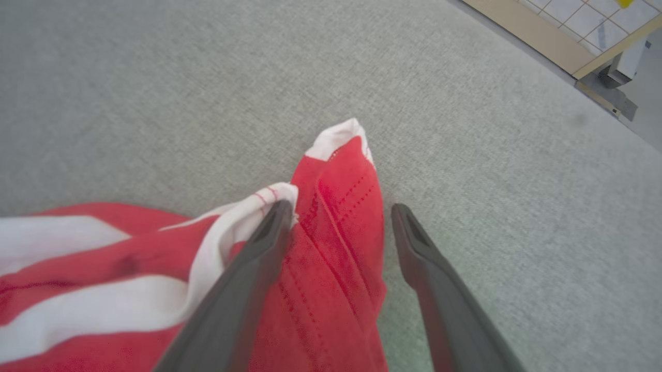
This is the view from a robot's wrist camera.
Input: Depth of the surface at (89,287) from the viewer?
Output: ~0.089 m
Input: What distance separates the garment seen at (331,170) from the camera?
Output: ~0.112 m
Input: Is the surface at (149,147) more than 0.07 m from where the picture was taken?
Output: yes
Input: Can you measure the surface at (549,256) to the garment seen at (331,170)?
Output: ~0.111 m
